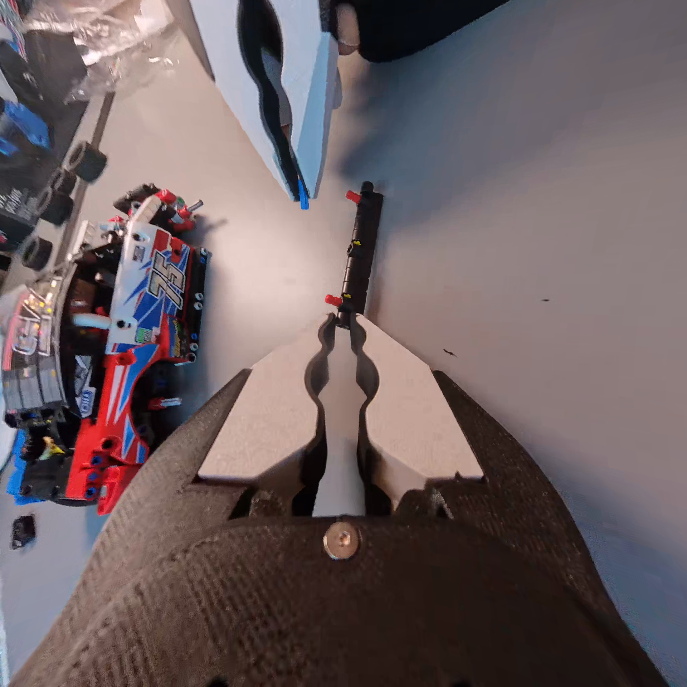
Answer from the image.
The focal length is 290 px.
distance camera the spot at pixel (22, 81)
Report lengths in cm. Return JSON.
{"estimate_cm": 39.4}
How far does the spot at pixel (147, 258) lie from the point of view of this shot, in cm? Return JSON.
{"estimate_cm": 20.0}
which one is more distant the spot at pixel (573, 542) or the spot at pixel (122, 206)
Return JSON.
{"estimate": "spot at pixel (122, 206)"}
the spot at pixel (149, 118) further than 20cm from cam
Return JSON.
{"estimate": true}
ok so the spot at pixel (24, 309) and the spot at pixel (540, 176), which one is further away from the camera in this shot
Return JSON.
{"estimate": "spot at pixel (24, 309)"}
